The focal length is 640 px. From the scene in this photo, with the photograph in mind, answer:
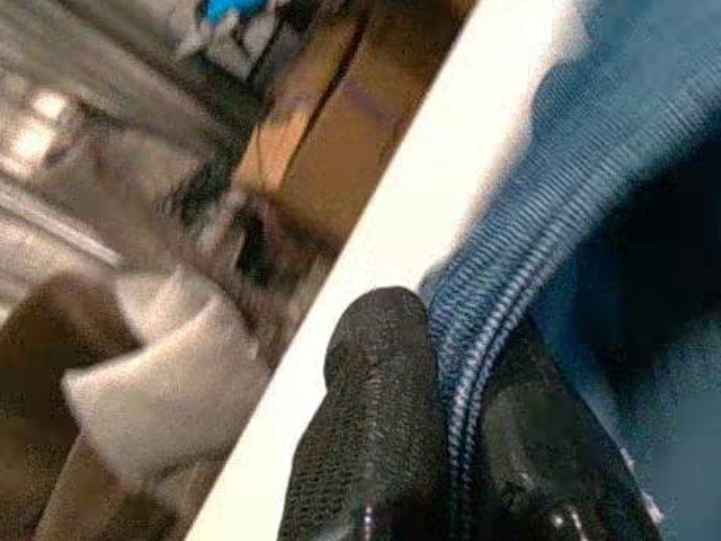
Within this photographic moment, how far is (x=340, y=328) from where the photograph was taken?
0.082 m

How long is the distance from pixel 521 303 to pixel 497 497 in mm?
23

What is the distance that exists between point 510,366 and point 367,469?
2.0 centimetres

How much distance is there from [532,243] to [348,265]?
547mm

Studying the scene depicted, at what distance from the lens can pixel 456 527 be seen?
0.063 meters

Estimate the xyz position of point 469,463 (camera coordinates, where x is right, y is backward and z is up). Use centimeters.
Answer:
(1.1, -6.5, -2.0)

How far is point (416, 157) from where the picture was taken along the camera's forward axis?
0.618 metres

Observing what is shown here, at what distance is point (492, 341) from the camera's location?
2.77 inches

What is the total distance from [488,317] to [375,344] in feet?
0.044

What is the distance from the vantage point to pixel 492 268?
0.248 ft

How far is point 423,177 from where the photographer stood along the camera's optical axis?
586 millimetres

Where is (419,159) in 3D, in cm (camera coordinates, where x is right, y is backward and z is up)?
(5.7, -61.0, 10.7)

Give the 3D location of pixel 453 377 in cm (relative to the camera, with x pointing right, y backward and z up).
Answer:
(1.0, -7.0, -1.2)

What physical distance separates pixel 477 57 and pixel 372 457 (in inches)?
23.93

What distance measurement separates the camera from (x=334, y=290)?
620mm

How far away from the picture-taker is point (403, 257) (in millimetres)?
549

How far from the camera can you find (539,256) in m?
0.075
